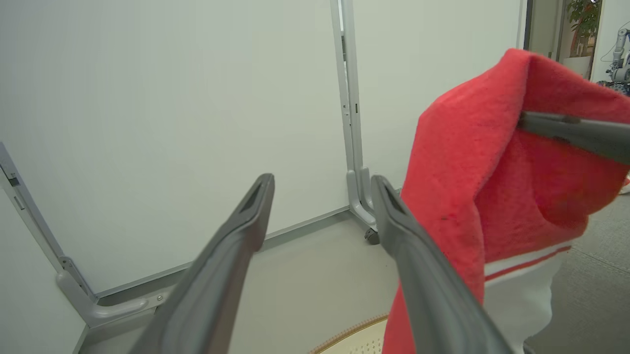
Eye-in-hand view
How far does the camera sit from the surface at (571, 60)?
around 354.0 centimeters
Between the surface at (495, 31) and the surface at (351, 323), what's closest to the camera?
the surface at (351, 323)
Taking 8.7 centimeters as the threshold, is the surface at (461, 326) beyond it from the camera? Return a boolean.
false
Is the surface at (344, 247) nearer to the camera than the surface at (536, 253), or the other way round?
the surface at (536, 253)
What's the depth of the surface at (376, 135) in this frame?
around 97.9 centimeters
